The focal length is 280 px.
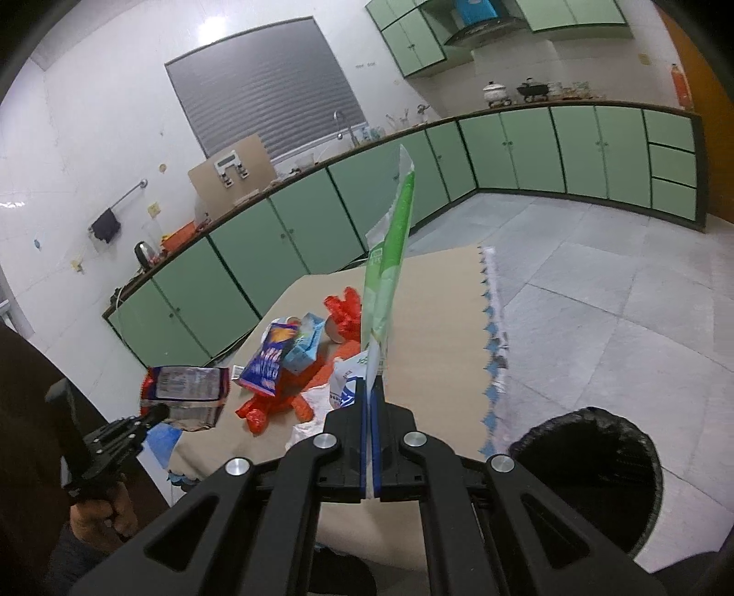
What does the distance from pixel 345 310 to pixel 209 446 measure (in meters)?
0.342

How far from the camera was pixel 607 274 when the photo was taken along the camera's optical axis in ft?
3.149

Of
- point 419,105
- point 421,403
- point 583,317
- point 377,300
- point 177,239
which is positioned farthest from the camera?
point 419,105

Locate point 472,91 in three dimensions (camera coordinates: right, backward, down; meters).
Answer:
(1.080, -2.079, -2.263)

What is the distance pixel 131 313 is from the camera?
4.247ft

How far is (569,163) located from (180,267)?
2.724m

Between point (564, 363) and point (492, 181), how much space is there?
203.7 centimetres

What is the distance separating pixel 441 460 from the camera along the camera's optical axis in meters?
0.070

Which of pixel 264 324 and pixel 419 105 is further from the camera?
pixel 419 105

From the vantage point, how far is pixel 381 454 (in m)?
0.078

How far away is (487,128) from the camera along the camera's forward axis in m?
1.842

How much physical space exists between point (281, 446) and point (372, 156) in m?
1.952

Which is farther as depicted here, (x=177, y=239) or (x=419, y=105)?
(x=419, y=105)

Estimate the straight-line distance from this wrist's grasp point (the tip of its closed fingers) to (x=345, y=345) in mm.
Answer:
275

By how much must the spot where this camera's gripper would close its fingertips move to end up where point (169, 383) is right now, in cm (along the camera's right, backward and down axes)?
(-22.8, -12.8, 4.6)

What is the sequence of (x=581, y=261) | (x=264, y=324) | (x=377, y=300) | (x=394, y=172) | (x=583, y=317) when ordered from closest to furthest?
1. (x=377, y=300)
2. (x=264, y=324)
3. (x=583, y=317)
4. (x=581, y=261)
5. (x=394, y=172)

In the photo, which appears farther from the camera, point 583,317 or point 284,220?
point 284,220

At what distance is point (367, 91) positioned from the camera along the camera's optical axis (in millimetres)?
2078

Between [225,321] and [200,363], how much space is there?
357 mm

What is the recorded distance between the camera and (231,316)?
1.683 m

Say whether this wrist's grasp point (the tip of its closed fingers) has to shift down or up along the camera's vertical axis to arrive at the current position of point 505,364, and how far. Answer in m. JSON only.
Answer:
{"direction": "down", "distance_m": 0.029}

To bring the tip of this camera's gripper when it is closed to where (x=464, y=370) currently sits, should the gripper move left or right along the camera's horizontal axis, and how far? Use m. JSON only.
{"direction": "right", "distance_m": 0.122}

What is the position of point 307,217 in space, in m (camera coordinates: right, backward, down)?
(-0.389, -1.736, -0.614)

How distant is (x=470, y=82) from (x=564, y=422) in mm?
3081

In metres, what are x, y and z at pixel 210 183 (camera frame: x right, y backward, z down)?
(-1.042, -1.523, -0.857)

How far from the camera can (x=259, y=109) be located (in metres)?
1.720

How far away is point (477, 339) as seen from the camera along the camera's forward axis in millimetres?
368
